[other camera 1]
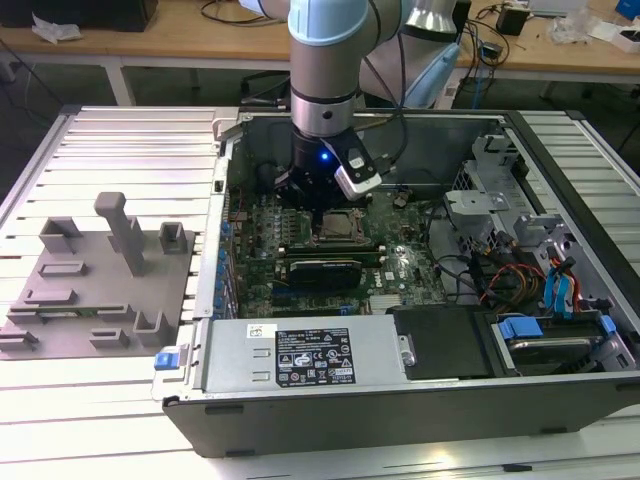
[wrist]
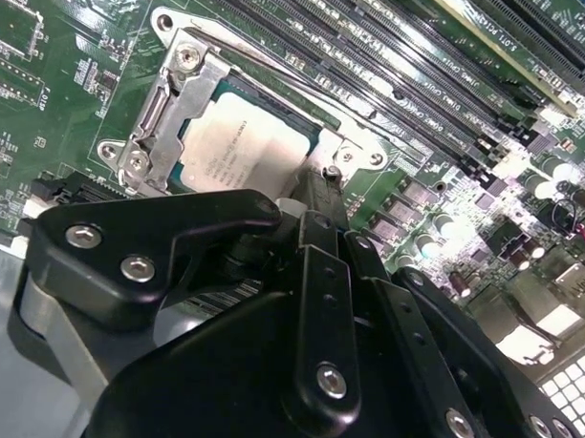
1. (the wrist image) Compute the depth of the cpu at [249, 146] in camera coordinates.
15 cm.
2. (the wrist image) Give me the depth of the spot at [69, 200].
15 cm.
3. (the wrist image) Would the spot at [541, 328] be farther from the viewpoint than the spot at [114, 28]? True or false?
True.
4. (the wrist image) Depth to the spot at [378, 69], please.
14 cm.
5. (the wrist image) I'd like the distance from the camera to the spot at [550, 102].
13 cm.
